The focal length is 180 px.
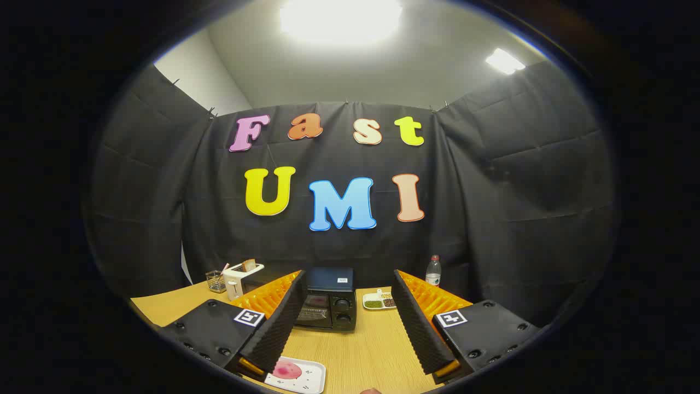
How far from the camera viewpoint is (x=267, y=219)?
2.790 ft

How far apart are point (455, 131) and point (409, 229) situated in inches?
29.02

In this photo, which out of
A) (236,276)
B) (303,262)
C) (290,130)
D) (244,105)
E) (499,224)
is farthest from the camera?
(244,105)

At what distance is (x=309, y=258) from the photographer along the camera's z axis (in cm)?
82.4

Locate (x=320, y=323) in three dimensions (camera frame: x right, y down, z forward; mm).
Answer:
(-97, 397, 364)

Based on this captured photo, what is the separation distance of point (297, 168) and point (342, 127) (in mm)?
411

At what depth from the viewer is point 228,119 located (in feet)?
3.192

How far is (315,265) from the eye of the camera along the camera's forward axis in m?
0.818

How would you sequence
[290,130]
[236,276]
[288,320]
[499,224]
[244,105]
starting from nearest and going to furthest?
[288,320]
[236,276]
[499,224]
[290,130]
[244,105]

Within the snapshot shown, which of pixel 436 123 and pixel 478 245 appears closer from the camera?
pixel 478 245

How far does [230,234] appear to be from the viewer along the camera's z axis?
80.1 cm

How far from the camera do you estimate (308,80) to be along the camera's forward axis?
1.697 m

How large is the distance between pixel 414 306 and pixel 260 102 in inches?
116.68

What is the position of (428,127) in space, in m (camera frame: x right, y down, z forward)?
(0.507, -0.574, 1.042)

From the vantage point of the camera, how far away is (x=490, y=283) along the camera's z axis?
55.3 centimetres

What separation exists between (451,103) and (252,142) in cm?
137.2

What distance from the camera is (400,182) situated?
3.083 feet

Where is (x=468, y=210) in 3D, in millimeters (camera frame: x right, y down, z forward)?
(583, 65, 764)

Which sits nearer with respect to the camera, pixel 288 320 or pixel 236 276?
pixel 288 320

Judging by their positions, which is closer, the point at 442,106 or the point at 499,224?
the point at 499,224

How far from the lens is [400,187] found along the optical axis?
36.69 inches

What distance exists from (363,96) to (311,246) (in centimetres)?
215.0

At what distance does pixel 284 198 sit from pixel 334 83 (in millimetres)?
1901
